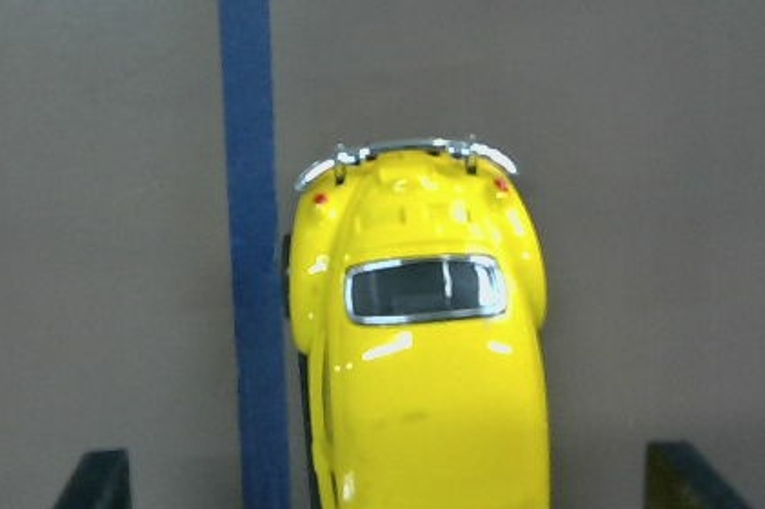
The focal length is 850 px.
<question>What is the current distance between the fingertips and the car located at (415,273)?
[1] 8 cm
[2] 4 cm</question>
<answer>2</answer>
